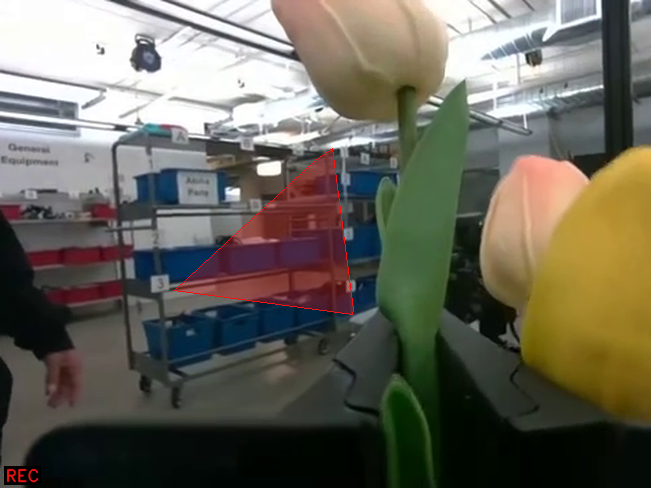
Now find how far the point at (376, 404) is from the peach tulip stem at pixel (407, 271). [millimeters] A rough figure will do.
Between the peach tulip stem at pixel (407, 271) and the point at (376, 404), the distance is 36 mm.
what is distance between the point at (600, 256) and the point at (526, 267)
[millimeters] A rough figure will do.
The distance from the point at (600, 256) to the point at (526, 267) is 38 mm.
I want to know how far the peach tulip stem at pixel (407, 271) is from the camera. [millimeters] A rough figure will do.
From the lens, the peach tulip stem at pixel (407, 271) is about 91 mm away.
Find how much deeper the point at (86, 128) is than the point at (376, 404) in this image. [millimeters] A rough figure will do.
Seen from the camera, the point at (86, 128) lies further off than the point at (376, 404) by about 5761 mm.
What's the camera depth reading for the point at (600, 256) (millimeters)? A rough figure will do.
Seen from the camera, the point at (600, 256) lies at a depth of 75 mm.
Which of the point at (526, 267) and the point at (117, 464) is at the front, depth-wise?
Comparing the point at (526, 267) with the point at (117, 464), the nearer to the camera is the point at (117, 464).
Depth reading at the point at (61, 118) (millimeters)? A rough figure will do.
From where the picture was taken, the point at (61, 118) is about 5576 mm away.
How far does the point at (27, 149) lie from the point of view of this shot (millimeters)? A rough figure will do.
From where the picture was taken, the point at (27, 149) is about 5531 mm away.
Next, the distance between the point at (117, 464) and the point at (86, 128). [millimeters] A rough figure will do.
As the crow flies, the point at (117, 464) to the point at (86, 128) is 6674 mm.
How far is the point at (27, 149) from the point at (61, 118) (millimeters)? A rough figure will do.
The estimated distance from the point at (61, 118) to the point at (27, 149) is 530 mm.
